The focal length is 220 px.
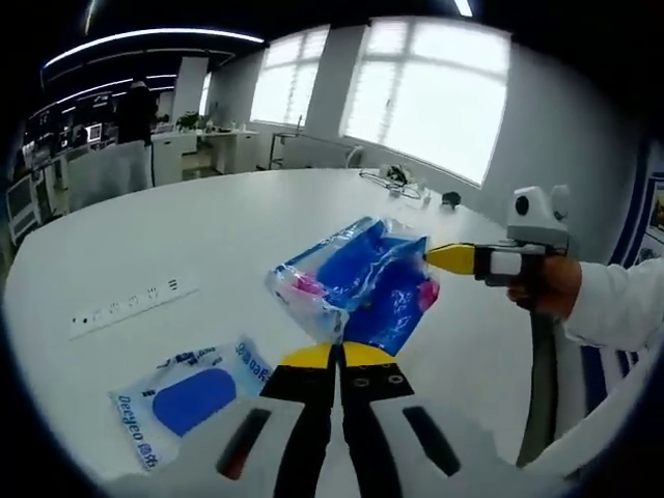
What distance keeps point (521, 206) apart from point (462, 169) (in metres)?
1.945

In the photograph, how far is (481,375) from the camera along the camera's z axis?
0.258 meters

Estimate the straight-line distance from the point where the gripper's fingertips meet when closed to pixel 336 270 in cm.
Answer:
4.7

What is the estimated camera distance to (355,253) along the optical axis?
16.9 centimetres

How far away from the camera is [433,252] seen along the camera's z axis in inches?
7.47

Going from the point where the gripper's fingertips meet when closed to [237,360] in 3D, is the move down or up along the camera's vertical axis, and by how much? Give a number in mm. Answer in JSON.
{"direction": "down", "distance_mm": 84}

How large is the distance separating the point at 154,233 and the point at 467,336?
2.298ft

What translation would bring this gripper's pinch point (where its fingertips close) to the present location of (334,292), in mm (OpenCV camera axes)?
(0, -21, 19)

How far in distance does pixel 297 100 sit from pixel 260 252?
3.234 m

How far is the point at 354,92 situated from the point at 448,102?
1.142 meters

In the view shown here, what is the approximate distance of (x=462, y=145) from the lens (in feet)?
5.394

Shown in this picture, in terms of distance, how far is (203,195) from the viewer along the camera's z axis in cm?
59.8

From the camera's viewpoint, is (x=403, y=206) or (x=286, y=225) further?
(x=403, y=206)

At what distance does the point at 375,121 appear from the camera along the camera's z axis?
2.131 metres

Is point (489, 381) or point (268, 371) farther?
point (489, 381)

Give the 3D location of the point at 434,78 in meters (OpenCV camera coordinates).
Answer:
(0.959, -1.680, 1.538)

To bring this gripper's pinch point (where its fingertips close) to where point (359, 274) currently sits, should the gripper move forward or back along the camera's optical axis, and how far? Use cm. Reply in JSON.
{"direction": "forward", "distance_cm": 3.3}

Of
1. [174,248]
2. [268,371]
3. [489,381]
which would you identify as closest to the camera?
[268,371]

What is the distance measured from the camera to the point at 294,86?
8.797ft

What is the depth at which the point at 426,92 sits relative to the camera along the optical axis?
65.11 inches

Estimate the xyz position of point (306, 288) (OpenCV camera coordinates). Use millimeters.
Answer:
(-21, 27, 140)

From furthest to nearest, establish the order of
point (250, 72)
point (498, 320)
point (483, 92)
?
point (250, 72), point (483, 92), point (498, 320)

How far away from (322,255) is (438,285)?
4.96 inches

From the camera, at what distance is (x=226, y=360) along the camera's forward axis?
0.210 metres

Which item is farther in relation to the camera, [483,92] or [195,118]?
[195,118]

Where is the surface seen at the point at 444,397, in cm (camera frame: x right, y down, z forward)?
(14.9, 21.1, 22.4)

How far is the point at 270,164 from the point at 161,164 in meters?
1.549
